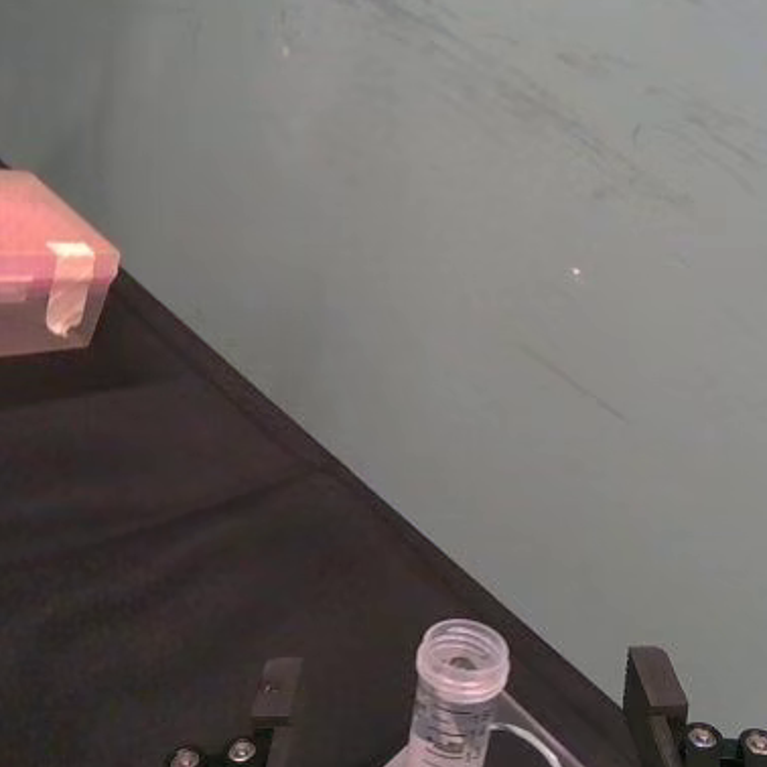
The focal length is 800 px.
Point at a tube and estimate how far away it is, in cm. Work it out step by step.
Position in the image: (449, 751)
Opposite edges: (410, 731), (488, 742)
Span in the image = √((488 − 410)² + (742 − 731)²) = 79 px
True span ≈ 1.6 cm
Distance from the camera = focal length × true span / span in the image = 800 × 1.6 / 79 = 16.2 cm
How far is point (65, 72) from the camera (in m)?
0.982
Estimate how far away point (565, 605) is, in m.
0.766
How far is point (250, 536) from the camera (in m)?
0.344
